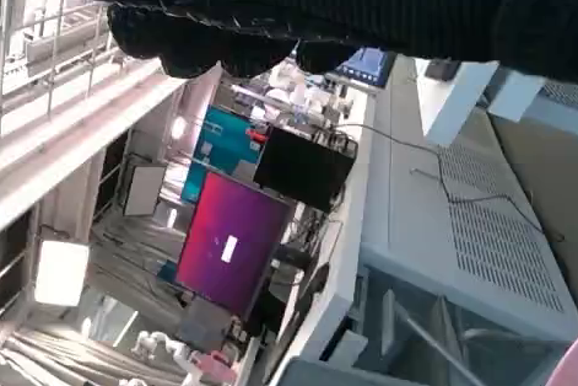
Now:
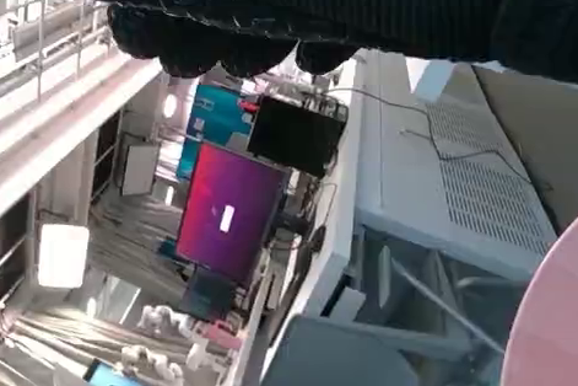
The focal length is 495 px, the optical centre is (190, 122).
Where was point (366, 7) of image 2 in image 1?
on the gripper
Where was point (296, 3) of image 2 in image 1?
on the gripper
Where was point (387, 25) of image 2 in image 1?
on the gripper
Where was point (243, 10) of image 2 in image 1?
on the gripper
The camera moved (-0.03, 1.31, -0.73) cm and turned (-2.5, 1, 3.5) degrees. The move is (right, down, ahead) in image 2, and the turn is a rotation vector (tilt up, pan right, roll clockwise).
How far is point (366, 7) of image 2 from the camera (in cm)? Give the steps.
Match in image 1: it moves with the camera, so can't triangulate
Depth: about 6.0 cm
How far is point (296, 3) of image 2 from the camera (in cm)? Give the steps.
Match in image 1: it moves with the camera, so can't triangulate
Depth: about 6.4 cm
